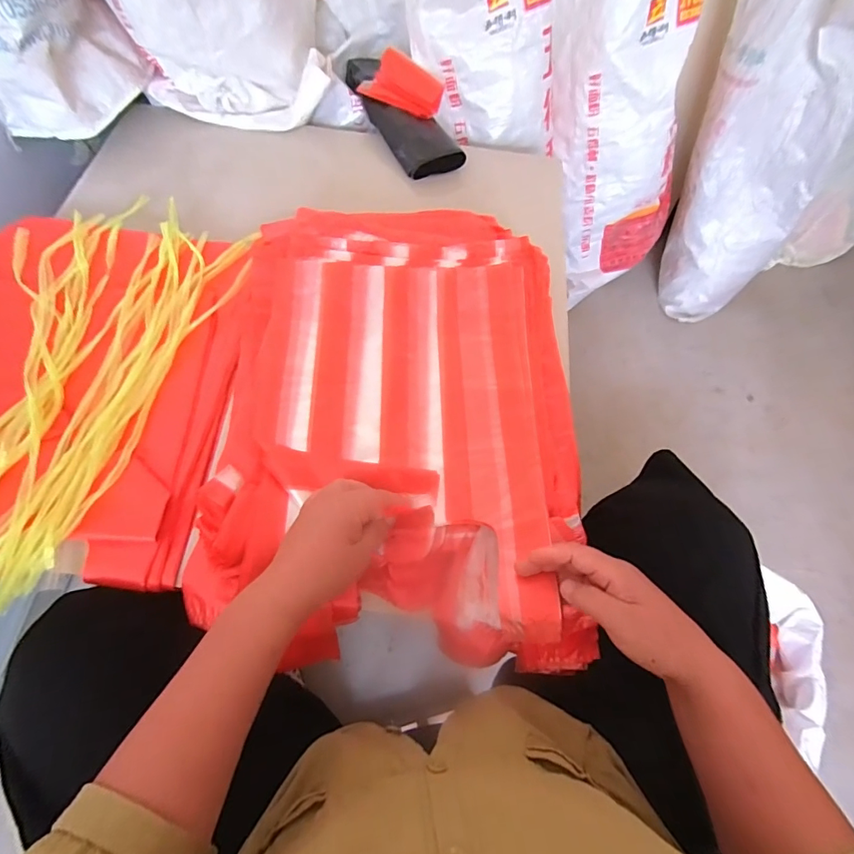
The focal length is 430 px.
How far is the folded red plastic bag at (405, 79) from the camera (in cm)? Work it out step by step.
Edges: (360, 83), (437, 113)
Real size ≈ 14.6 cm
Size in pixels = √((437 - 360)² + (113 - 83)²) = 83 px
Distance from the camera = focal length · real size / size in pixels = 430 · 14.6 / 83 = 75.6 cm
